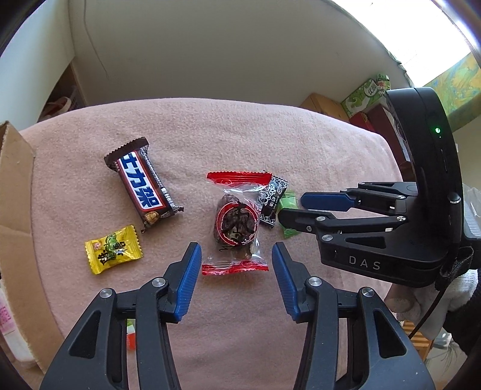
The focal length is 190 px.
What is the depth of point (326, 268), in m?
0.179
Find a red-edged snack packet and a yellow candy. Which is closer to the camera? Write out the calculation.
Red-edged snack packet: at (237, 210), depth ≈ 13.4 cm
Yellow candy: at (105, 252), depth ≈ 11.1 cm
Compare the depths: 11.1 < 13.4
Closer to the camera: yellow candy
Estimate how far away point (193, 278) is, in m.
0.091
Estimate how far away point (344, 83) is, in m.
0.614
